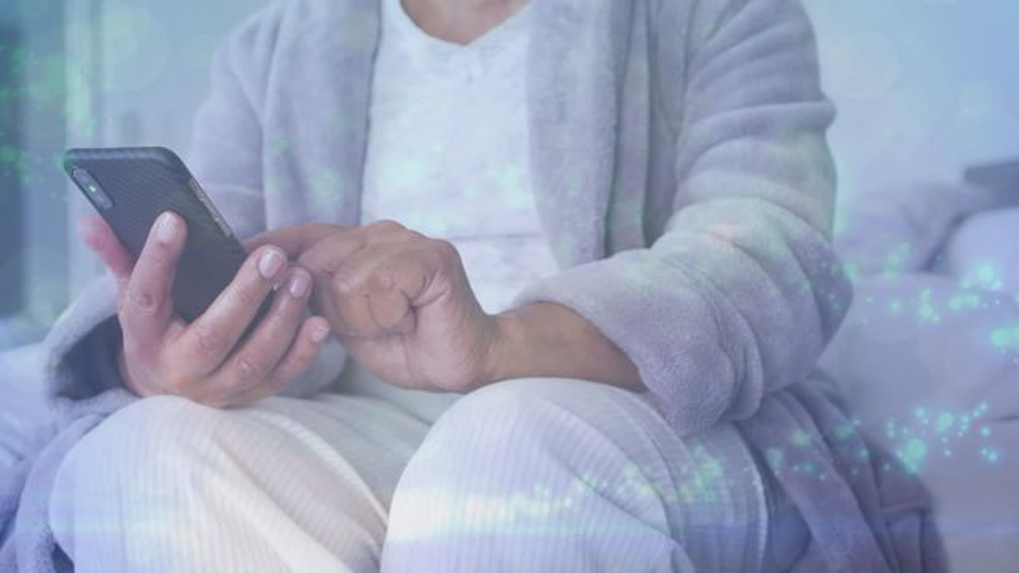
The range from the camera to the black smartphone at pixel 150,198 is 747 mm.
